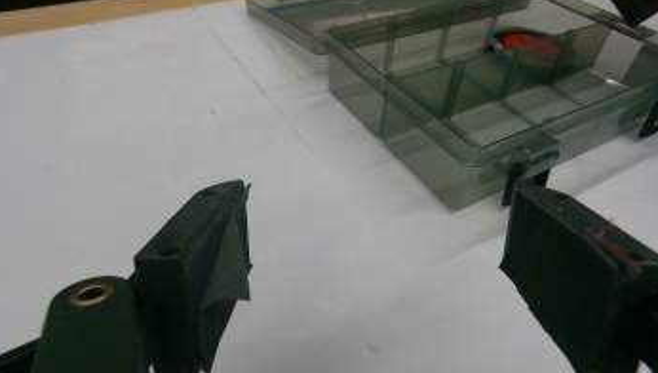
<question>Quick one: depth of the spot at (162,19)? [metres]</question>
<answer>Somewhere near 0.342 m.</answer>
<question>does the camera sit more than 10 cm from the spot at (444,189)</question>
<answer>yes</answer>
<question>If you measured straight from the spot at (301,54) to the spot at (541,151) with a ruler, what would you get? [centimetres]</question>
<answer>It's about 19.0 cm.</answer>
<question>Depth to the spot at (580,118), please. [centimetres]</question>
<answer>It's 20.2 cm away.</answer>
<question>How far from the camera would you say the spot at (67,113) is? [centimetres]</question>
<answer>Roughly 24.8 cm.</answer>
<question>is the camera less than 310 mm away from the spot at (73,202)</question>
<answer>yes</answer>
